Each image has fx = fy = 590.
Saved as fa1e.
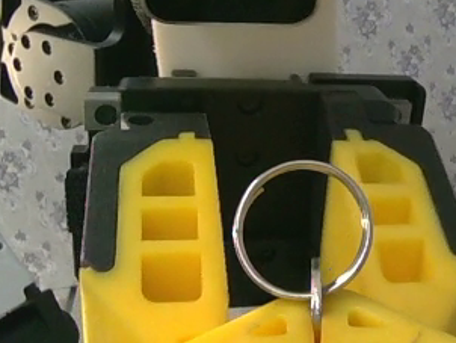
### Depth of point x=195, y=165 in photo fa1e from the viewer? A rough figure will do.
12 cm

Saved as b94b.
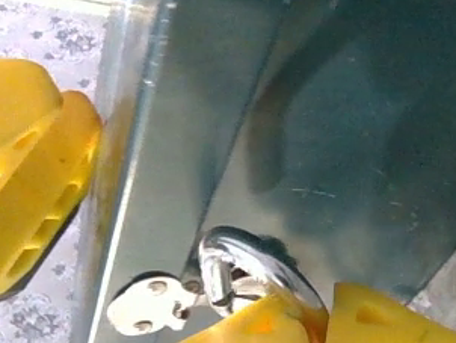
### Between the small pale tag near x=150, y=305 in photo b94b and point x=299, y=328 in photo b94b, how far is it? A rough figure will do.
4 cm

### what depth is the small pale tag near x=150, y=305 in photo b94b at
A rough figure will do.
11 cm

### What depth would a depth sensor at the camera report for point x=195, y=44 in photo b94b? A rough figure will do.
7 cm

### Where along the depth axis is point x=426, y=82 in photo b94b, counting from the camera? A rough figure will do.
8 cm

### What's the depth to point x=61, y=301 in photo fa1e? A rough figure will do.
75 cm

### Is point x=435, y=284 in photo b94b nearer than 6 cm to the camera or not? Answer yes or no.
No

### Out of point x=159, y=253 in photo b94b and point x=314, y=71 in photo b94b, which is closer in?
Point x=314, y=71 in photo b94b

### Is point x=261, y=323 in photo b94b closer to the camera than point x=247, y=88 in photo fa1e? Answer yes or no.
Yes

